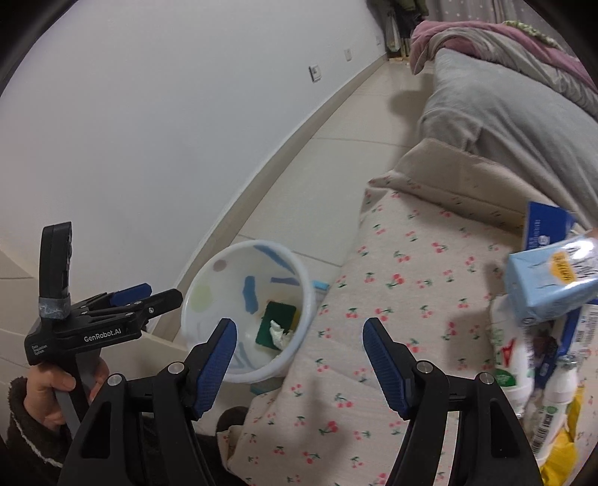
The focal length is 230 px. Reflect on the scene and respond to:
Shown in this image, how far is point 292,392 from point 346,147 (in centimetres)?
93.3

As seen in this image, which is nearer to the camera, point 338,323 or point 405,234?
point 338,323

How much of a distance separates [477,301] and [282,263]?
0.25 meters

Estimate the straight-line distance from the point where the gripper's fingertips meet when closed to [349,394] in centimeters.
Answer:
10.3

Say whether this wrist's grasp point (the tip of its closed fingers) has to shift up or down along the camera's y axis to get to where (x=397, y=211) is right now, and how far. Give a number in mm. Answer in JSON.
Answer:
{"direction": "up", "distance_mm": 98}

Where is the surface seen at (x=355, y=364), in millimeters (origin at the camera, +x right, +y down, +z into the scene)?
(50, 92, 191)

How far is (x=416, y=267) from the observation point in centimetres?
21.6

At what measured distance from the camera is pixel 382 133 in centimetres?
85.8

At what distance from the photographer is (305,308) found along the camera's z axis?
0.790 ft

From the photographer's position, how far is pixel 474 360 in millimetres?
152

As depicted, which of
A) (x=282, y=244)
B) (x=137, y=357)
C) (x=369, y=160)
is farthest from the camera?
(x=369, y=160)

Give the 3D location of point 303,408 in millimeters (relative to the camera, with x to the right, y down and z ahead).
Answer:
(3, 132, 181)

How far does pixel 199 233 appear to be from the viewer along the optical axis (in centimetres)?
66.4

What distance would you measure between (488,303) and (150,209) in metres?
0.70

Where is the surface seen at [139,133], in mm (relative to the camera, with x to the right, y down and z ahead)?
(-403, -325, 406)

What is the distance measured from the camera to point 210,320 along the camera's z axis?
32.8cm

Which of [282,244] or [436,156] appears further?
[282,244]

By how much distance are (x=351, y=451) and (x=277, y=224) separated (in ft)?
2.26

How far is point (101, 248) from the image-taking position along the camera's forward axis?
0.42 meters

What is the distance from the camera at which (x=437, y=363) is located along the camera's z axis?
16.5cm

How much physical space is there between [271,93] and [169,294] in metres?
0.84

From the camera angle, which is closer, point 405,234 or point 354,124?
point 405,234

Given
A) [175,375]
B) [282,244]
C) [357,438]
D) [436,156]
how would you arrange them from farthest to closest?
[282,244] > [436,156] > [357,438] > [175,375]

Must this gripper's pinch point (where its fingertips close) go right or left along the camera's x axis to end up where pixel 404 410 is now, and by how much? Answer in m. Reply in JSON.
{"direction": "right", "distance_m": 0.032}

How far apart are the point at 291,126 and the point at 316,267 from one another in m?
0.62

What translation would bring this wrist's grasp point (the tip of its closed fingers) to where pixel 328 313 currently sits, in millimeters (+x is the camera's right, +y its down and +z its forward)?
(27, 13, 94)

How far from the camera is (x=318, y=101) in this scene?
92.5cm
